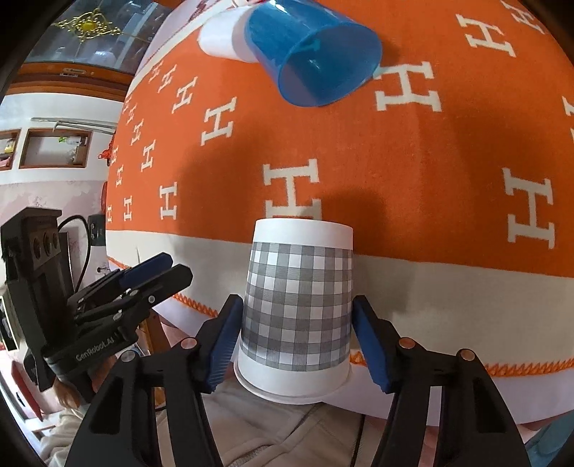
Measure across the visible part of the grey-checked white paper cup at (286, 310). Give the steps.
Actual span ≈ 5.2 cm
Edges: (243, 309), (351, 313)
Span in pixels = sqrt((351 - 243)^2 + (313 - 309)^2) = 108 px
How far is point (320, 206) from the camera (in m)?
0.143
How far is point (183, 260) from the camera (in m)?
0.225
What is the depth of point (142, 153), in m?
0.278
